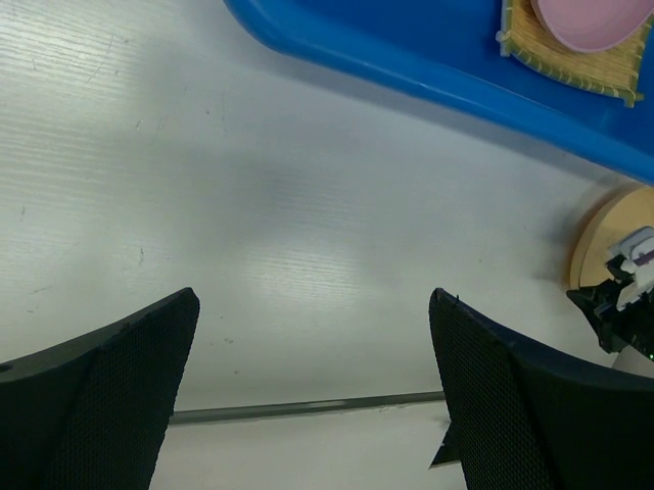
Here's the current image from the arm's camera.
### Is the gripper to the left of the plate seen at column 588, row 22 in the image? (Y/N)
Y

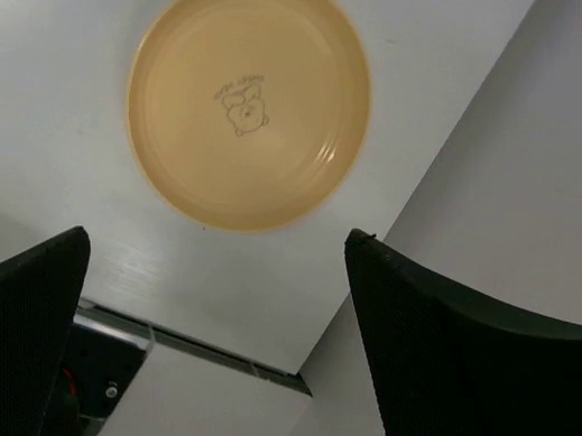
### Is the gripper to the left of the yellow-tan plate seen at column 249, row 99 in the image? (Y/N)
Y

